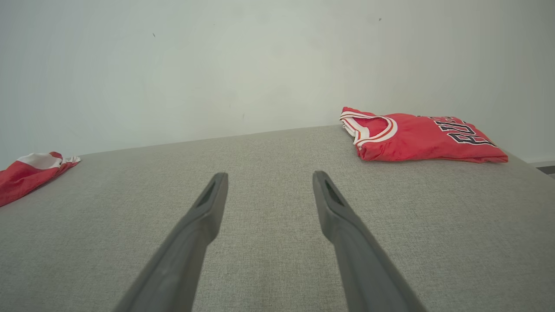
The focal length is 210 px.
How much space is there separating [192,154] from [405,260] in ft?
1.267

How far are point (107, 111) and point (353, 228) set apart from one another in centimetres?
83.3

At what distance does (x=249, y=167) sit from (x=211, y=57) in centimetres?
39.2

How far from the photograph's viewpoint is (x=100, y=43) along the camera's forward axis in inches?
22.10

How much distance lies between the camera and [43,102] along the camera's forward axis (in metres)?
0.650

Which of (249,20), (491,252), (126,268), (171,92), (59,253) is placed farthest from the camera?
(171,92)

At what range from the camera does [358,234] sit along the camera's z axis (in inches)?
2.97

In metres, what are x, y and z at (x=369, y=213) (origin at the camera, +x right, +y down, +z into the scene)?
(0.104, 0.049, 0.241)

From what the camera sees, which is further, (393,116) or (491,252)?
(393,116)

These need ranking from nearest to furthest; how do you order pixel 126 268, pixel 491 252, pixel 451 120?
pixel 491 252 → pixel 126 268 → pixel 451 120

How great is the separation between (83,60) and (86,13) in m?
0.127

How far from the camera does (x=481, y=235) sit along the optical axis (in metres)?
0.204

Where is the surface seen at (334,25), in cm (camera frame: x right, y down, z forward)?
(14.0, -36.1, 51.9)

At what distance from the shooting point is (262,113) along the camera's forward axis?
2.080 ft

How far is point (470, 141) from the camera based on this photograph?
30.5 cm

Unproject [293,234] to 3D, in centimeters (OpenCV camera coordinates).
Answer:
(1.7, 6.9, 23.1)

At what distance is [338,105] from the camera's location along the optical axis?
611mm

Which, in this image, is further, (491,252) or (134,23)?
(134,23)

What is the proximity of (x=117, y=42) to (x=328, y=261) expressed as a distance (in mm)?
743

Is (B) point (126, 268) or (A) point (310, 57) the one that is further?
(A) point (310, 57)

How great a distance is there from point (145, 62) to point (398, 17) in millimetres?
668

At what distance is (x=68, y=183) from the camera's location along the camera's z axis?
39.9cm

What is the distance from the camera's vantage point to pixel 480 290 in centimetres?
16.7
